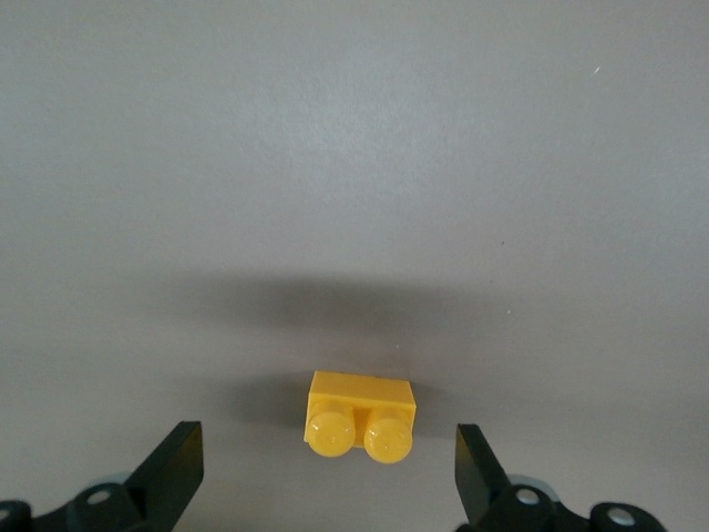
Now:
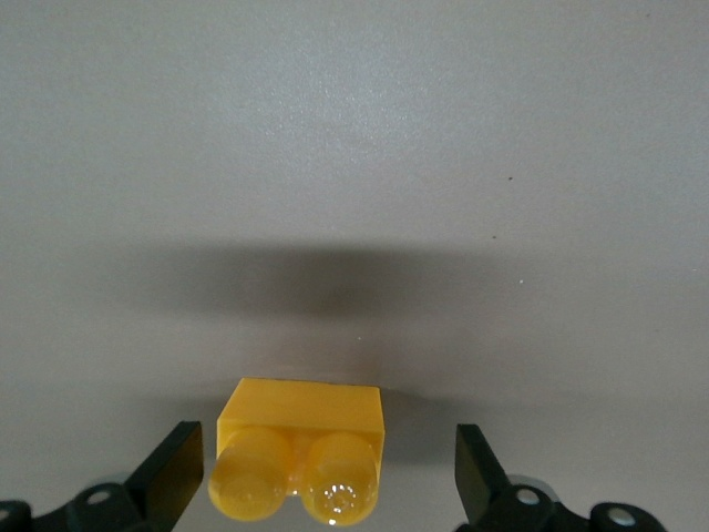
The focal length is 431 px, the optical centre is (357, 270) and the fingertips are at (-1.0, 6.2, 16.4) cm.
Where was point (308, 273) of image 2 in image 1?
[356, 300]
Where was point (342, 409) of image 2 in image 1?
[387, 393]
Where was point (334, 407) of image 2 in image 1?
[381, 391]
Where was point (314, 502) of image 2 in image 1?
[372, 445]
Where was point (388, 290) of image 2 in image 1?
[414, 314]
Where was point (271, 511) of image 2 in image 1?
[345, 450]
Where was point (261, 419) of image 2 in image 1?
[334, 395]
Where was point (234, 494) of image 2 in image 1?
[323, 438]
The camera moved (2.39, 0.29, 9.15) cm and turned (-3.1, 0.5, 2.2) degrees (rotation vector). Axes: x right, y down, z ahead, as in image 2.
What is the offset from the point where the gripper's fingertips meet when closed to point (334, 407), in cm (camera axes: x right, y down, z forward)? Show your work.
Same point in image 1: (381, 391)
Lens distortion: small
Without the rotation = (381, 391) rotated by (3.1, -0.5, -2.2) degrees = (381, 365)
Parallax in x = 381 − 334 = 47 px
Pixels from centre = 381 − 357 = 24 px
Depth = (focal length × move right − pixels from centre × move ahead) / parallax = (431 × 2.39 − 24 × 9.15) / 47 = (1030.09 − 219.6) / 47 = 810.49 / 47 = 17.2 cm
Right of the camera = (x − centre x) × depth / focal length = (334 − 357) × 17.2 / 431 = -0.9 cm
Down from the camera = (y − centre y) × depth / focal length = (407 − 270) × 17.2 / 431 = 5.5 cm
Offset = (right, down, depth) − fingertips = (-0.9, 5.5, 17.2) − (-1.0, 6.2, 16.4) = (0.1, -0.7, 0.8) cm
Between the fingers? maybe
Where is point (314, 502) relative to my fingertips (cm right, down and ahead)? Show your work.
Same point in image 1: (372, 445)
Lens distortion: small
Without the rotation = (372, 445) rotated by (3.1, -0.5, -2.2) degrees = (374, 418)
Parallax in y = 418 − 502 = -84 px
Pixels from centre = 418 − 270 = 148 px
Depth = (focal length × move down − pixels from centre × move ahead) / parallax = (431 × 0.29 − 148 × 9.15) / (-84) = (124.99 − 1354.2) / (-84) = -1229.21 / (-84) = 14.6 cm
Right of the camera = (x − centre x) × depth / focal length = (314 − 357) × 14.6 / 431 = -1.5 cm
Down from the camera = (y − centre y) × depth / focal length = (502 − 270) × 14.6 / 431 = 7.9 cm
Offset = (right, down, depth) − fingertips = (-1.5, 7.9, 14.6) − (-1.0, 6.2, 16.4) = (-0.5, 1.7, -1.8) cm
Between the fingers? maybe
